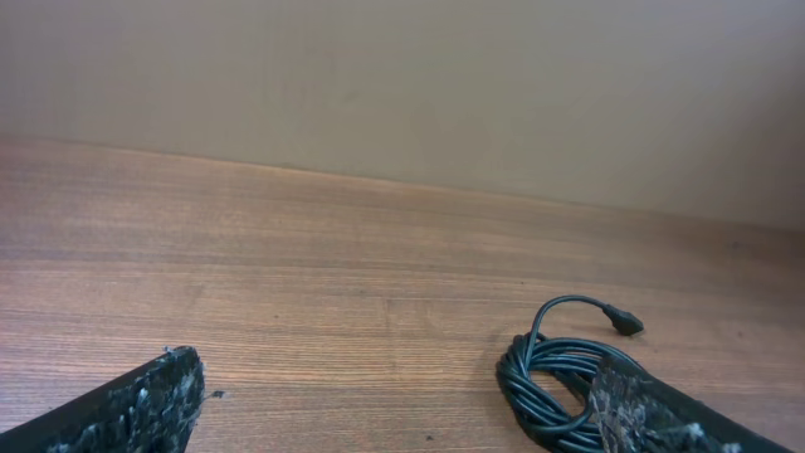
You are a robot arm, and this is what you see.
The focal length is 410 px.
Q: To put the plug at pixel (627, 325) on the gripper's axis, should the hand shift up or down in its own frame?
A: Down.
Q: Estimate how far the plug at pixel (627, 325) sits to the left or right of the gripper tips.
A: 222 mm to the right.
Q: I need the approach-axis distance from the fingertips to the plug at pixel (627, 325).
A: 247 mm.
